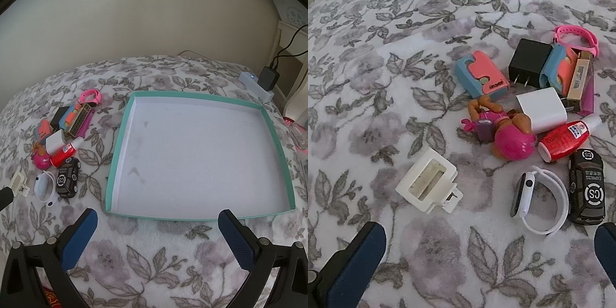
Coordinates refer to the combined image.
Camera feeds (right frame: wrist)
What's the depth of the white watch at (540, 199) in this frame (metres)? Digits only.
0.227

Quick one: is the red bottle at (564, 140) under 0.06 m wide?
Yes.

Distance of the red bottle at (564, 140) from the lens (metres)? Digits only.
0.230

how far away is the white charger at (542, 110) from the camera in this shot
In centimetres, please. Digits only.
23.9

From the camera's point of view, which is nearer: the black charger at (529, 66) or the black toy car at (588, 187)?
black toy car

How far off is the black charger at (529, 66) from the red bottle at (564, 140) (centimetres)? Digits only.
9.8

